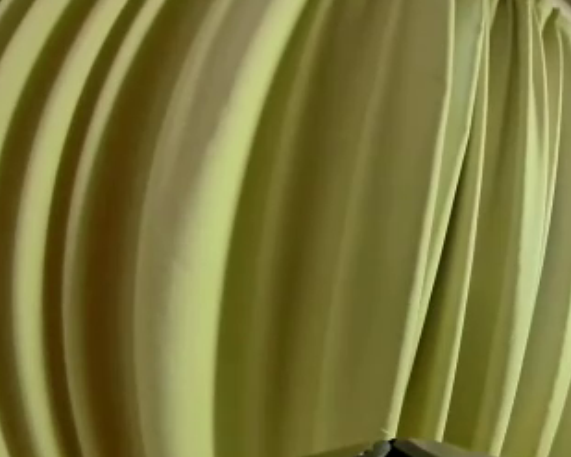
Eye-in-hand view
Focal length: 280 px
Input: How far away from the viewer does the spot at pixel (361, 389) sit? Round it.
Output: About 0.45 m from the camera.
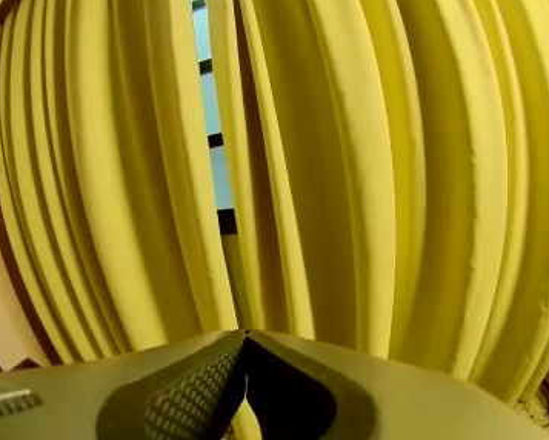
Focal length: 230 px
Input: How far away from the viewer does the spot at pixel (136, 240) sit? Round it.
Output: About 0.69 m from the camera.
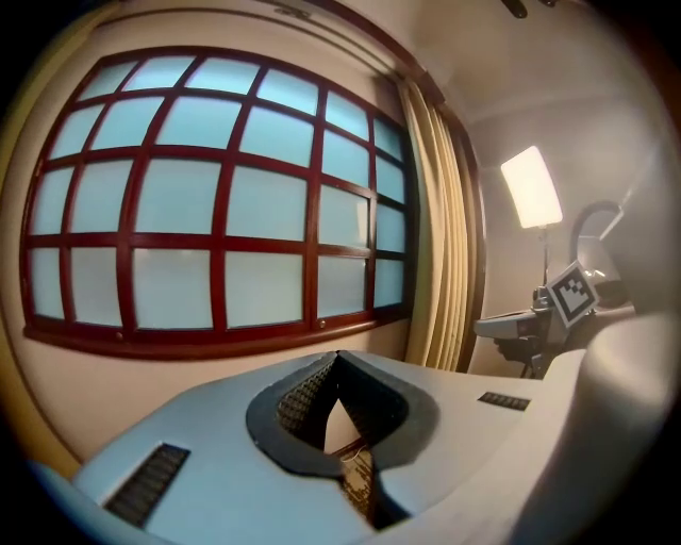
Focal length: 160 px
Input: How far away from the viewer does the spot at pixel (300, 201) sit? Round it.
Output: About 0.49 m from the camera.
